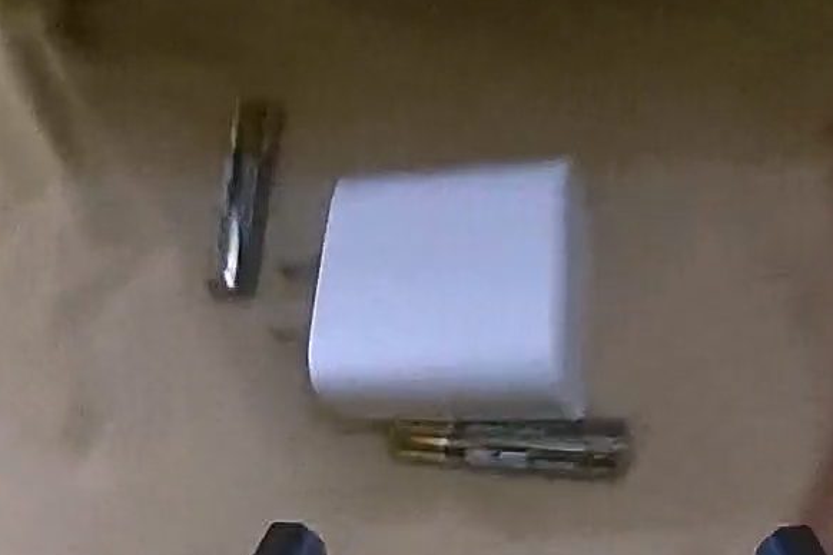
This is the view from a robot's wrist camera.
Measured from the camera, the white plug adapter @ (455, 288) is 14 centimeters away.
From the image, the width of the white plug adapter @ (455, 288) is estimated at 4 centimeters.
